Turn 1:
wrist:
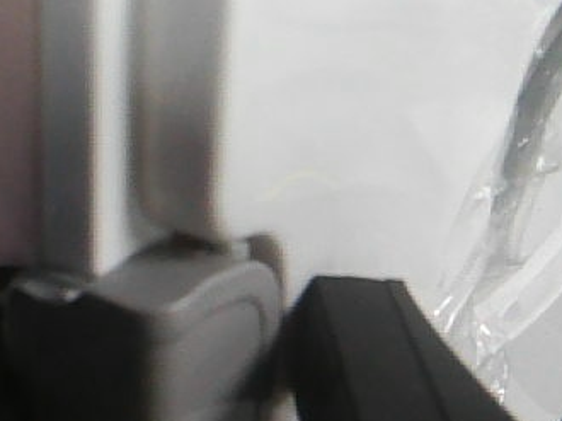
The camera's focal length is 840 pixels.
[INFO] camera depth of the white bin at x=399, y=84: 0.127 metres
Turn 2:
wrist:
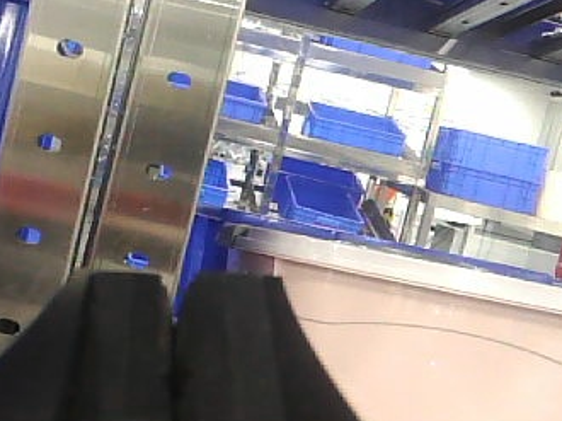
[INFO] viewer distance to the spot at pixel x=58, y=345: 0.090 metres
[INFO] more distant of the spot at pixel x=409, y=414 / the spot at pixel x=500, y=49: the spot at pixel x=500, y=49
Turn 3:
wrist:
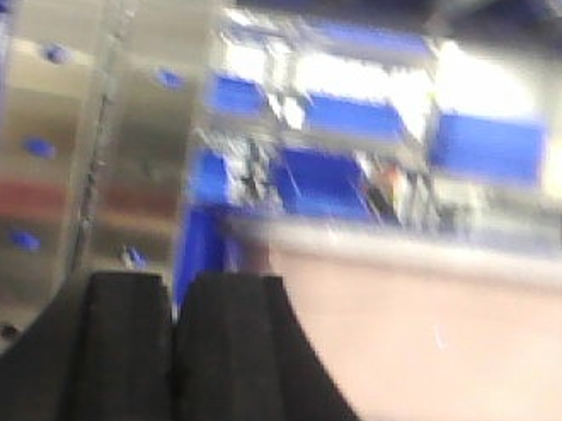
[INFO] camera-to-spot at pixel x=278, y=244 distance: 0.623 metres
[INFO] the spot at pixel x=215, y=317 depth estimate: 0.100 metres
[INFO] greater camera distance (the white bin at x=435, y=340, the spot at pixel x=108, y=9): the white bin at x=435, y=340
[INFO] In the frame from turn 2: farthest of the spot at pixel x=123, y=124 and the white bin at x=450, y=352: the white bin at x=450, y=352
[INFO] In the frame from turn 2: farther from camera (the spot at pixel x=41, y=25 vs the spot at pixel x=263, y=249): the spot at pixel x=263, y=249
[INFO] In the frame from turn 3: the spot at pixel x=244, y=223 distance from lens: 0.658 metres
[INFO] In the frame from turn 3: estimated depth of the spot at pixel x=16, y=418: 0.076 metres
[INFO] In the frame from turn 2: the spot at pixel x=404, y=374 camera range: 0.619 metres
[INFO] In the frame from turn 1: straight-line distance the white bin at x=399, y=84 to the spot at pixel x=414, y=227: 0.036 metres
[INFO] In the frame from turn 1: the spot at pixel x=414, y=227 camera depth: 0.155 metres
